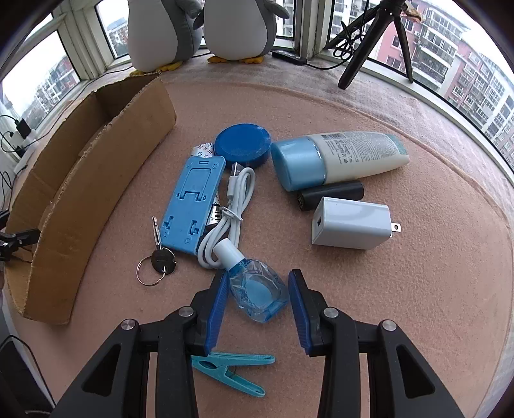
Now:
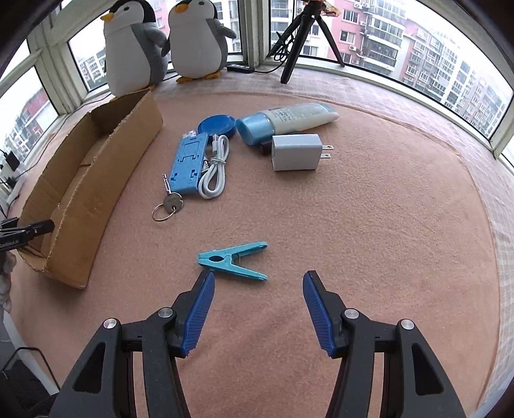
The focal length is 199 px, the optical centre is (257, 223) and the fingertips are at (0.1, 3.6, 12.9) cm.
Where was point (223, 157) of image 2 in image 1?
[241, 207]
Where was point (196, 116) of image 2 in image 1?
[221, 116]
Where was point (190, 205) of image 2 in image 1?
[184, 271]
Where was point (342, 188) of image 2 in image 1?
[392, 285]
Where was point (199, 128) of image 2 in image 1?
[217, 143]
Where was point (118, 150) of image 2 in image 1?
[106, 160]
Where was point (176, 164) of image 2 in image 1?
[174, 201]
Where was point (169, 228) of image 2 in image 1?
[156, 295]
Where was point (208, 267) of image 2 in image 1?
[196, 369]
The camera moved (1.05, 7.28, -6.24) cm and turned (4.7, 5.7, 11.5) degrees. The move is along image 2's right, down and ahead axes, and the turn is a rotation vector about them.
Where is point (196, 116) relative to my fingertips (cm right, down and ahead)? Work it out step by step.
Same point in image 1: (221, 116)
Lens distortion: too large to triangulate
Depth by eye ≈ 25.9 cm
Right of the camera ≈ -9.2 cm
Down from the camera ≈ -16.1 cm
From the fingertips = (right, down, depth) - fingertips = (-9.2, -16.1, 25.9) - (0.1, 3.6, 12.9) = (-9.3, -19.7, 13.0) cm
If I closed now, would that point be between the fingertips? no
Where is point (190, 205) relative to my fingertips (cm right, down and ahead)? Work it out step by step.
Same point in image 1: (184, 271)
Lens distortion: small
With the camera's turn undone = (184, 271) rotated by (-4.7, -5.7, -11.5) degrees = (172, 308)
Shift in y = 308 - 205 = 103 px
Pixels from centre = 308 - 223 = 85 px
Depth = (focal length * move down - pixels from centre * move ahead) / shift = (199 * 7.28 - 85 * (-6.24)) / 103 = (1448.72 - (-530.4)) / 103 = 1979.12 / 103 = 19.2 cm
Right of the camera ≈ -6.8 cm
Down from the camera ≈ -1.8 cm
From the fingertips = (right, down, depth) - fingertips = (-6.8, -1.8, 19.2) - (0.1, 3.6, 12.9) = (-6.9, -5.4, 6.3) cm
If I closed now, would that point be between the fingertips? no
